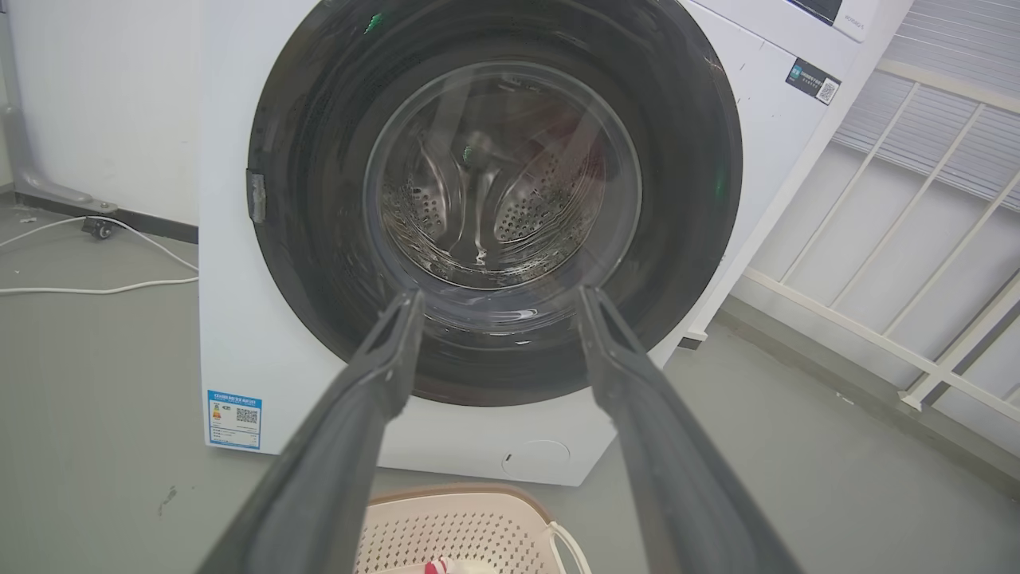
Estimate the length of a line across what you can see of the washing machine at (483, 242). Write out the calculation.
True size ~ 62.1 cm
Edges: (200, 242), (743, 242)
Size in pixels = 743 - 200 = 543 px
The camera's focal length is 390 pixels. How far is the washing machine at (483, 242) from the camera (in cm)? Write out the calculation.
Depth = focal length * true size / size in pixels = 390 * 62.1 / 543 = 44.6 cm
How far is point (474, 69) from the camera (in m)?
0.370
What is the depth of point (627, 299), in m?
0.475
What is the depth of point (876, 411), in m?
1.437
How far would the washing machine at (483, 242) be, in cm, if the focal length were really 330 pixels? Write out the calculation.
Depth = focal length * true size / size in pixels = 330 * 62.1 / 543 = 37.7 cm
